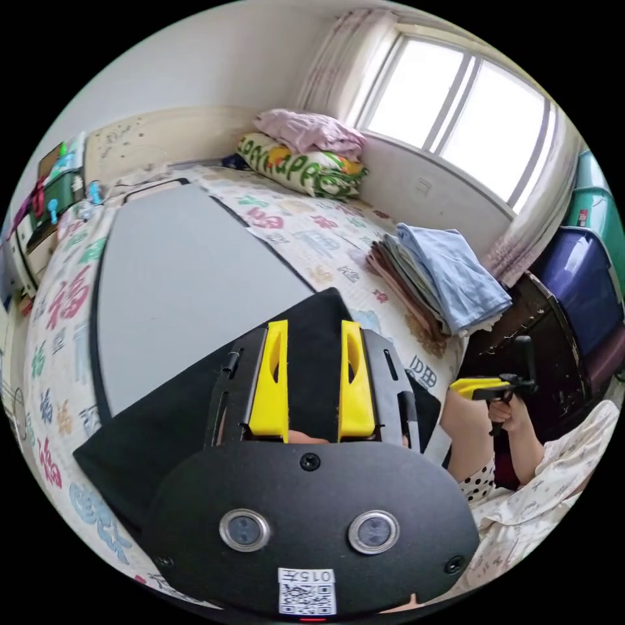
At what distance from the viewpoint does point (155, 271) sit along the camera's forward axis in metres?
0.402

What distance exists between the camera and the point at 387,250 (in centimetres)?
69.6

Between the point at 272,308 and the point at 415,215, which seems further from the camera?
the point at 415,215

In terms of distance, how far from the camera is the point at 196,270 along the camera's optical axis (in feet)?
1.461

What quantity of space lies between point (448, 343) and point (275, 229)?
2.732ft

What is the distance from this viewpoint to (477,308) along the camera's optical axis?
0.492 meters

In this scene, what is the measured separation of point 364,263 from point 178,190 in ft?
4.011

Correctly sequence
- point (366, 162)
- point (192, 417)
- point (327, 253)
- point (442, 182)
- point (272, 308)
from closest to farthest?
point (192, 417)
point (272, 308)
point (327, 253)
point (442, 182)
point (366, 162)

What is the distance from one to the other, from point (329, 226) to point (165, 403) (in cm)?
97.7

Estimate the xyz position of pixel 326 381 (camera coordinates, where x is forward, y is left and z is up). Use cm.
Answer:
(35.0, -2.5, -12.3)

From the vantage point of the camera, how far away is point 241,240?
22.71 inches

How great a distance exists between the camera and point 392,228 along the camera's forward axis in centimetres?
127.4

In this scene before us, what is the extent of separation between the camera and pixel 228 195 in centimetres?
86.9

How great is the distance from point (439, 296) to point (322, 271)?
417 millimetres

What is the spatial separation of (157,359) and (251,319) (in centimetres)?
22.5

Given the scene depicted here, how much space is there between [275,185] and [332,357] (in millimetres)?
1460

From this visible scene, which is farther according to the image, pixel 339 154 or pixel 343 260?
pixel 339 154

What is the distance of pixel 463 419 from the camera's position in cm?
35.6

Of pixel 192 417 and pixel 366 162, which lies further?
pixel 366 162

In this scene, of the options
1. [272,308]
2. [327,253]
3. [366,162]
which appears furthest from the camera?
[366,162]

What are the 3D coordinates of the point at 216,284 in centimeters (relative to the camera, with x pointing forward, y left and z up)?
(43.7, 25.7, 9.2)

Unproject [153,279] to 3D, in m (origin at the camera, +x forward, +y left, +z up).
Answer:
(0.384, 0.447, 0.109)

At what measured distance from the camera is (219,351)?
33.6 cm
